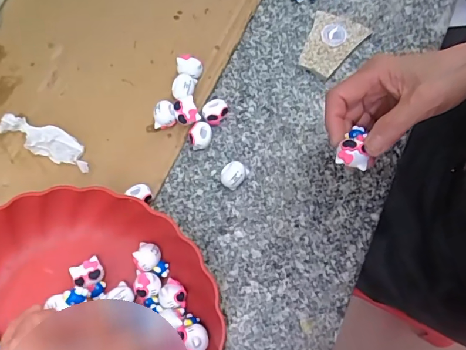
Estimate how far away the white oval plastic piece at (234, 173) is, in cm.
39.7
